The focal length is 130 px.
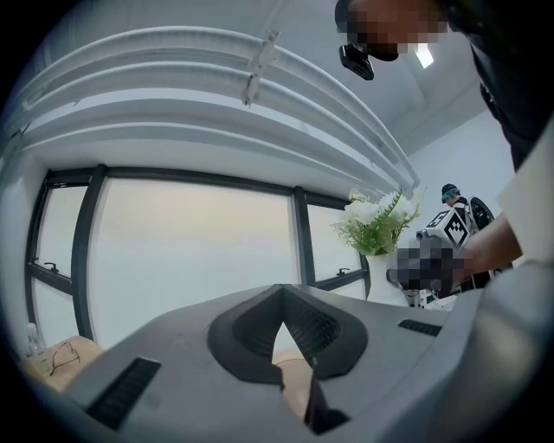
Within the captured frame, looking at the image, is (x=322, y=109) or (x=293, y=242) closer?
(x=322, y=109)

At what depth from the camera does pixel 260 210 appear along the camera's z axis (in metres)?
1.015

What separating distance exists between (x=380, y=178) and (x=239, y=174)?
168.3cm

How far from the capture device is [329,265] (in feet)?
3.776

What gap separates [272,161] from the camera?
814 millimetres

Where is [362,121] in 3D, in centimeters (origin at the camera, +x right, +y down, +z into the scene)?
(60.4, -71.9, 71.6)

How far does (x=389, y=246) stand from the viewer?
6.93 inches

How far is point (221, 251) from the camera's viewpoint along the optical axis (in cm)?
80.2

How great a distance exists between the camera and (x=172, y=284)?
611 mm

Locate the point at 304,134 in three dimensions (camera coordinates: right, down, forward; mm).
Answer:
(189, -638, 856)

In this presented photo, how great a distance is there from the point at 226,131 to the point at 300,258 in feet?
3.446

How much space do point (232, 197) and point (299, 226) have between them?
1.872 ft

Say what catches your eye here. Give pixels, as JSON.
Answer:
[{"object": "flowers", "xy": [381, 221]}]

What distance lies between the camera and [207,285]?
0.700 metres

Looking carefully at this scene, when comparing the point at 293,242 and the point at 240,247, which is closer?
the point at 240,247

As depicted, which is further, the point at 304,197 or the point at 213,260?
the point at 304,197

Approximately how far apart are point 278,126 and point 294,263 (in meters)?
1.024

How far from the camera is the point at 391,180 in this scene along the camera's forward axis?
1435 mm
